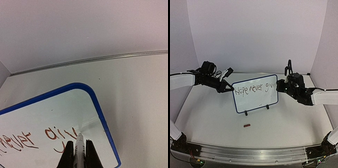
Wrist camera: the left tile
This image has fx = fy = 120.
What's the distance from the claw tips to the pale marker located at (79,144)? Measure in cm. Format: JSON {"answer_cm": 1.2}
